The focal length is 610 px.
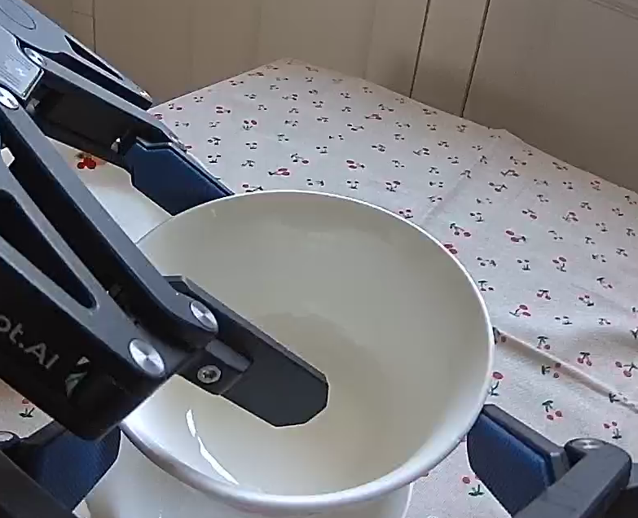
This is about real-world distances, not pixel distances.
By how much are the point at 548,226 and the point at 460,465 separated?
259mm

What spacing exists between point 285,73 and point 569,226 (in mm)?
362

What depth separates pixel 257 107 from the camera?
23.26 inches

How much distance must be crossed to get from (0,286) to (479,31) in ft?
2.746

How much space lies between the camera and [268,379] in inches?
5.12

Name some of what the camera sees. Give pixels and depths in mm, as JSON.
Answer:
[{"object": "bowl", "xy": [339, 293], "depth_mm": 191}]

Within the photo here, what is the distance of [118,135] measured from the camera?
7.18 inches

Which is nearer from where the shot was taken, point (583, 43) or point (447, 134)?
point (447, 134)

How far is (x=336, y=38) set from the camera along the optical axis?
3.045ft

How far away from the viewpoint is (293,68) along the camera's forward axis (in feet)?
2.262

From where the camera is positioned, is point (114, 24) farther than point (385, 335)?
Yes

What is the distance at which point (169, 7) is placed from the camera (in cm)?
107.9

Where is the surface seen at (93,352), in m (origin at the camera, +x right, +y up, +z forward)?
(-0.033, -0.014, 0.085)

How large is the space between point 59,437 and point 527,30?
0.814 metres

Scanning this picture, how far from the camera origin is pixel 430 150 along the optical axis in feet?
1.828

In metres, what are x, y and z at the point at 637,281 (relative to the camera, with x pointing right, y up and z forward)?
(0.251, -0.017, 0.431)

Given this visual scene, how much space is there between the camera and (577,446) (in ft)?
0.321

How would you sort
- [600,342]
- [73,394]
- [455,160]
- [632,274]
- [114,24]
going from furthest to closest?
[114,24] > [455,160] > [632,274] > [600,342] > [73,394]
